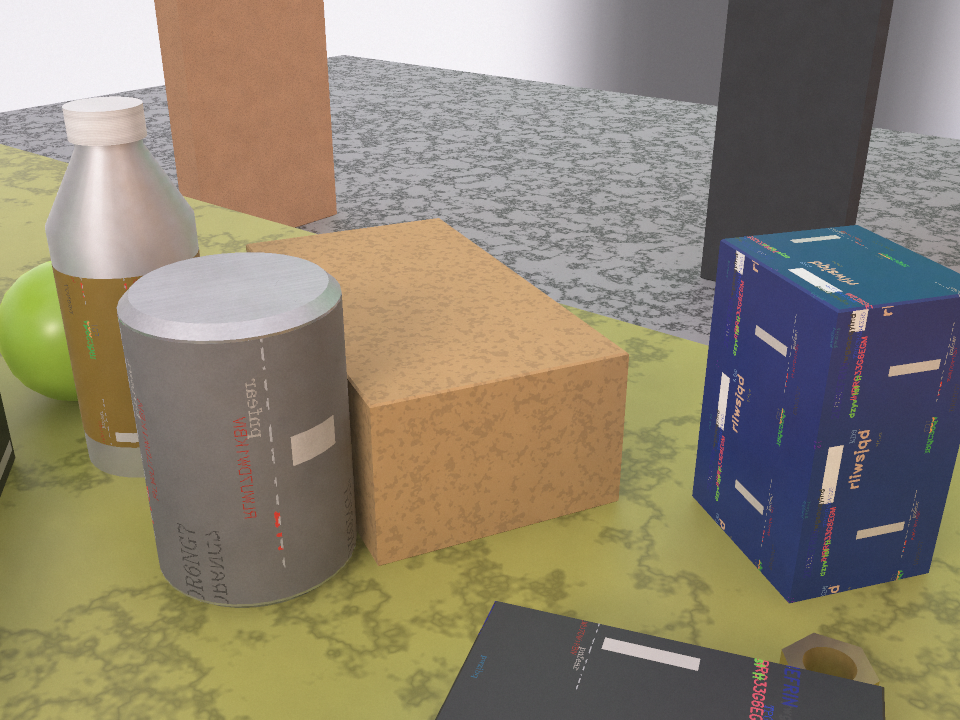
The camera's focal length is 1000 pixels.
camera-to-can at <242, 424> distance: 0.319 m
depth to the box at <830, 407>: 0.323 m
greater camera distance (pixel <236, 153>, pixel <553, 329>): pixel <236, 153>
